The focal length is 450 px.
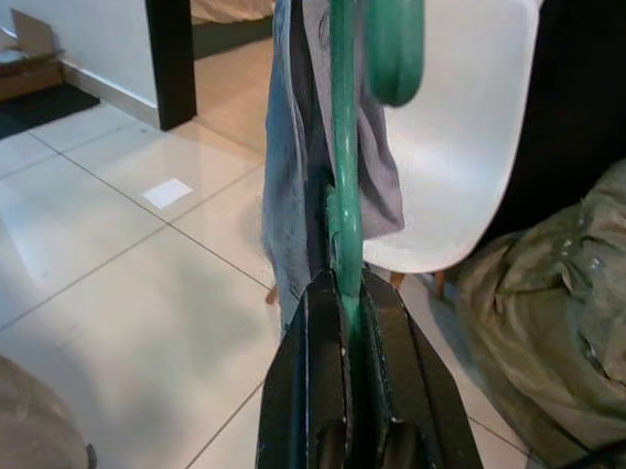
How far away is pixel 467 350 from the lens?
1.117 meters

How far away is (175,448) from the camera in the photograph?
0.893 meters

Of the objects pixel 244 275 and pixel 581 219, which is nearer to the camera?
pixel 581 219

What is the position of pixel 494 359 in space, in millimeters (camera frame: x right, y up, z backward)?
(391, -269, -969)

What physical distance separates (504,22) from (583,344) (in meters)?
0.631

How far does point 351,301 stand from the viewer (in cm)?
8.9

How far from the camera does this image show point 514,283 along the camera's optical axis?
38.72 inches

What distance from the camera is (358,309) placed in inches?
3.45

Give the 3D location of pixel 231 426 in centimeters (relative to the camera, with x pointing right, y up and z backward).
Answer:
(-17.0, -40.2, -93.7)

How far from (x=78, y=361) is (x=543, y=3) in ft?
3.980

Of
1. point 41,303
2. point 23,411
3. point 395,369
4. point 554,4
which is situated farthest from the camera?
point 41,303

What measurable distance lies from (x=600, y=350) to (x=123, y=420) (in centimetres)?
92.1

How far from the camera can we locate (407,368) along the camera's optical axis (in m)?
0.073

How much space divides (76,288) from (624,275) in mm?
1203

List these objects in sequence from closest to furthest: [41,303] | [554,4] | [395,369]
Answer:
[395,369]
[554,4]
[41,303]

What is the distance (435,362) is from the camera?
75mm

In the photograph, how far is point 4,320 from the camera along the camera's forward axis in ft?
3.403

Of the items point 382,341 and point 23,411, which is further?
point 23,411

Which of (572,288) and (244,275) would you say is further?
(244,275)

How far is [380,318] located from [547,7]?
0.984m

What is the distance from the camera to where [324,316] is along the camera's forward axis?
0.080m

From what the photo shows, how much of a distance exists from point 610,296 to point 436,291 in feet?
1.556

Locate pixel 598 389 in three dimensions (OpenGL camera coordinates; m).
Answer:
(0.520, -0.281, -0.817)
